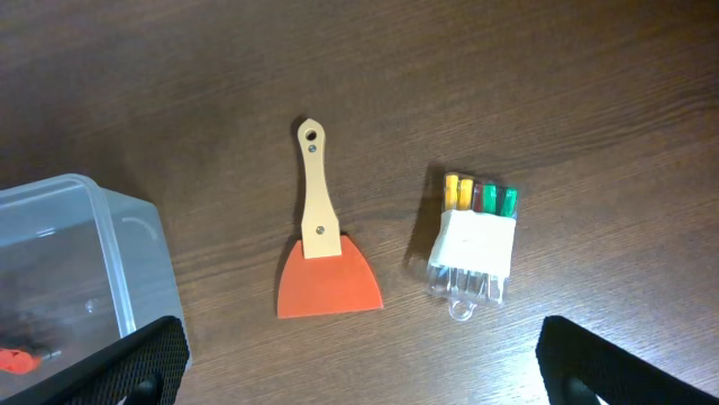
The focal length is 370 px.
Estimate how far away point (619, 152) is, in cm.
35.0
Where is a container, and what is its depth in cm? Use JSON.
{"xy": [88, 286], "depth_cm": 35.1}
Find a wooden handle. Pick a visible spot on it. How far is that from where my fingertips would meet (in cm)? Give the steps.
Where the fingertips would meet: at (355, 335), depth: about 9.5 cm
Wooden handle: at (320, 224), depth: about 33.4 cm
Ahead = object depth - fingertip depth = 33.4 - 9.5 = 23.9 cm
Right of the fingertips: about -3.2 cm
Down from the fingertips: about -1.4 cm
Total distance = sqrt(ahead^2 + right^2 + down^2) = sqrt(23.9^2 + (-3.2)^2 + (-1.4)^2) = 24.2 cm
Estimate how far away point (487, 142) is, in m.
0.355
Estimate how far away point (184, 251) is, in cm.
35.2
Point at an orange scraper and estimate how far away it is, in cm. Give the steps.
Position in the image: (328, 282)
Edges: (311, 119), (330, 313)
Size in pixels = sqrt((330 - 311)^2 + (313 - 119)^2) = 195 px
Real size: about 18.2 cm
Depth = focal length * real size / size in pixels = 370 * 18.2 / 195 = 34.5 cm
